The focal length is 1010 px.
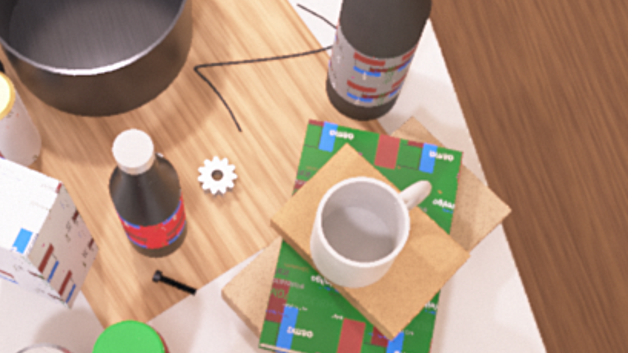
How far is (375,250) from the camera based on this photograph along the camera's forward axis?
871 mm

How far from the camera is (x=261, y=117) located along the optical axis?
3.336 ft

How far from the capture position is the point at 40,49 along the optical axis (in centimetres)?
101.9

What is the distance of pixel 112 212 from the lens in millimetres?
975

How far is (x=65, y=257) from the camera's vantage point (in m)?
0.851

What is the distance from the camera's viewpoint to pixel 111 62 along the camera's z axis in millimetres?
1020

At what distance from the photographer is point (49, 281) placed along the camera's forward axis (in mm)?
833

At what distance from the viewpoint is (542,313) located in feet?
5.266

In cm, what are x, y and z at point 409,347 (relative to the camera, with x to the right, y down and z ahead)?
(8.1, 14.7, 87.9)

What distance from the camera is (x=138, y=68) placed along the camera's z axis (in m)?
0.924
